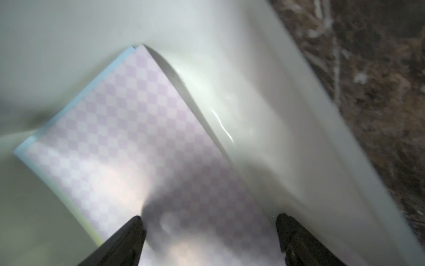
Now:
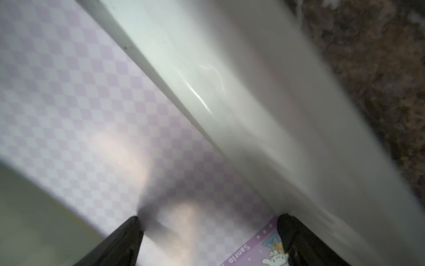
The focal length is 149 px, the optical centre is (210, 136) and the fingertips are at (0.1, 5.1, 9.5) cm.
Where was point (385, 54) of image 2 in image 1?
[408, 116]
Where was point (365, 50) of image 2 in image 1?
[392, 113]
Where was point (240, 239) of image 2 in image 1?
out of view
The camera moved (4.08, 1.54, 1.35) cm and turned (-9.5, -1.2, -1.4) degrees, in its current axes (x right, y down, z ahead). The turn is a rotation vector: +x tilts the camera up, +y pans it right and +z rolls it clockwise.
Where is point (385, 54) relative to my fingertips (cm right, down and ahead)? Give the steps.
Match in image 1: (408, 116)
Lens distortion: small
With the camera's turn undone = (408, 116) rotated by (9.5, 1.2, 1.4) degrees = (425, 94)
Parallax in x = 425 - 385 = 40 px
Pixels from centre = 425 - 210 = 215 px
Depth = (focal length * move right - pixels from centre * move ahead) / parallax = (149 * 4.08 - 215 * 1.35) / 40 = (607.92 - 290.25) / 40 = 317.67 / 40 = 7.9 cm
Right of the camera ~ 9.3 cm
Down from the camera ~ -4.1 cm
From the fingertips = (right, down, depth) - fingertips = (9.3, -4.1, 7.9) - (0.1, 5.1, 9.5) = (9.2, -9.2, -1.6) cm
Between the fingers? no
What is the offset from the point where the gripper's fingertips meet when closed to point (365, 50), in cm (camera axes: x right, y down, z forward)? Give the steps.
Match in image 1: (392, 113)
Lens distortion: small
With the camera's turn undone = (392, 113) rotated by (9.5, 1.2, 1.4) degrees = (408, 91)
Parallax in x = 408 - 365 = 43 px
Pixels from centre = 408 - 210 = 198 px
Depth = (focal length * move right - pixels from centre * move ahead) / parallax = (149 * 4.08 - 198 * 1.35) / 43 = (607.92 - 267.3) / 43 = 340.62 / 43 = 7.9 cm
Right of the camera ~ 8.3 cm
Down from the camera ~ -4.3 cm
From the fingertips = (right, down, depth) - fingertips = (8.3, -4.3, 7.9) - (0.1, 5.1, 9.5) = (8.2, -9.4, -1.6) cm
Between the fingers? no
